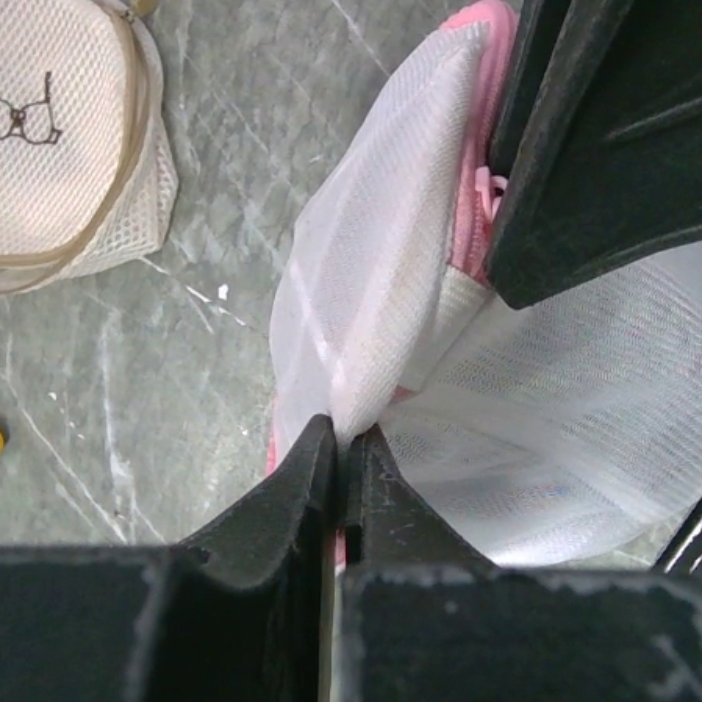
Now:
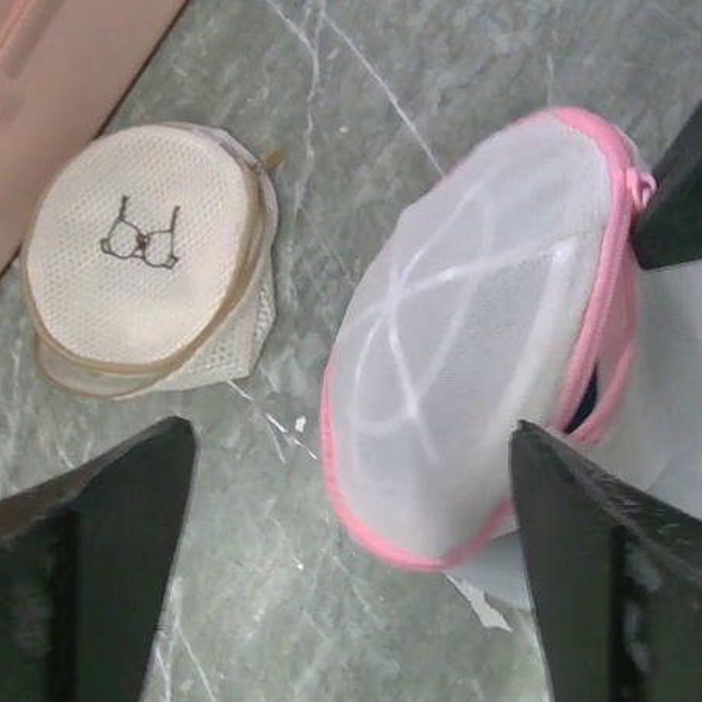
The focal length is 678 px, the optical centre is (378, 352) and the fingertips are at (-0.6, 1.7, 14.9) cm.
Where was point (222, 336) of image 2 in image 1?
[123, 210]
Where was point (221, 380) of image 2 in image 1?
[132, 258]
